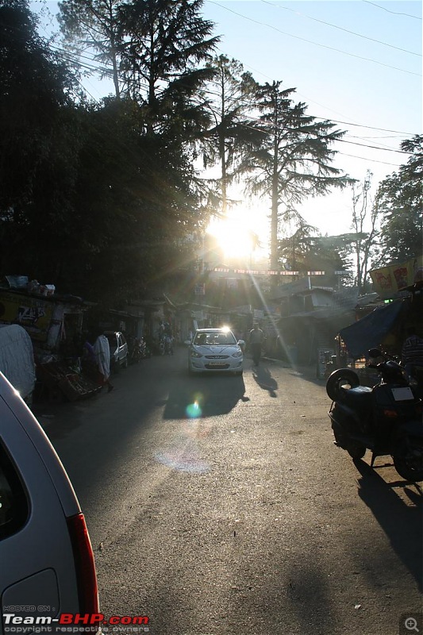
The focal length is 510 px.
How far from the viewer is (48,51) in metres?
11.4

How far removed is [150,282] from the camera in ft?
78.3

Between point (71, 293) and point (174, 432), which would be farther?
point (71, 293)

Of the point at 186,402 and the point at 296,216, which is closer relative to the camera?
the point at 186,402

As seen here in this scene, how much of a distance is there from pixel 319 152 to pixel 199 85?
10938 mm

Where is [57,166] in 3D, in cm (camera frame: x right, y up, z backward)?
(-382, 375, -1276)

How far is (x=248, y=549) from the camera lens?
4.12m

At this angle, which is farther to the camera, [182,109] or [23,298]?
[182,109]

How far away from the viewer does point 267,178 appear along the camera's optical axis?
1404 inches

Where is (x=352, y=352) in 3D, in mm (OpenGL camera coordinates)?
(2240, -560, -8156)

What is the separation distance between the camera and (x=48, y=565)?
5.59ft

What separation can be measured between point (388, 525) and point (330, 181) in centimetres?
3218

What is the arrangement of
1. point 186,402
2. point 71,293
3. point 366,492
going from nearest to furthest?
1. point 366,492
2. point 186,402
3. point 71,293

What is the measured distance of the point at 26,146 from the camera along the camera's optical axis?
432 inches

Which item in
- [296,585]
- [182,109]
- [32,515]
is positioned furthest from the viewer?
[182,109]

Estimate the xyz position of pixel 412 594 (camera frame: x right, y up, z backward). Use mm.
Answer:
(1323, -1823, -3391)

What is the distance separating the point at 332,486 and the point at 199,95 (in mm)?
24686

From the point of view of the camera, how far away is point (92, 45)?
1033 inches

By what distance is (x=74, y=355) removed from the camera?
580 inches

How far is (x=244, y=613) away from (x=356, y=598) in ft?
2.48

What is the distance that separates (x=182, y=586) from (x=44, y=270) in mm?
14450

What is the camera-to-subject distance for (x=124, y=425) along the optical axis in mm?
9516

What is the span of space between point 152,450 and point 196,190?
1736 centimetres
